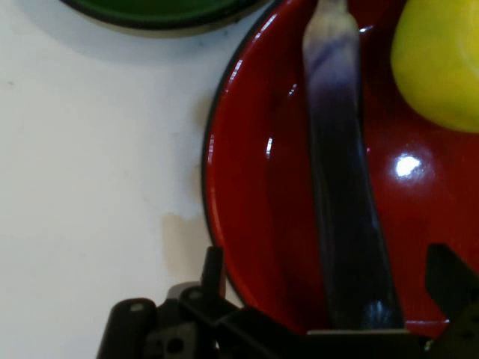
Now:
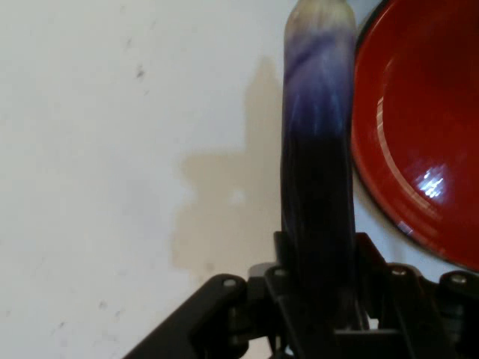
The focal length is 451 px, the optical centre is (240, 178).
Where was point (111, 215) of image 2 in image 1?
out of view
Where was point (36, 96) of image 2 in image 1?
out of view
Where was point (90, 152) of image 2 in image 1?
out of view
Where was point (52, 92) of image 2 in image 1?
out of view
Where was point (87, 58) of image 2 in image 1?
out of view
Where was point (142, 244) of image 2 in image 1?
out of view
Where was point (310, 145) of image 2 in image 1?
moved
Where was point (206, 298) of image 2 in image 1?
on the gripper
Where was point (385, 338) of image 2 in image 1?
on the gripper
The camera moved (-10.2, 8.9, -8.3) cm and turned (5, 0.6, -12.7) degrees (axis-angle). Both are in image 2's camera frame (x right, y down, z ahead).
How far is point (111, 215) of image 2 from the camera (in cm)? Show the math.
In image 1: out of view, so can't triangulate
Depth ≈ 38.7 cm
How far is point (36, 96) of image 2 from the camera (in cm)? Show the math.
In image 1: out of view, so can't triangulate
Depth ≈ 40.2 cm
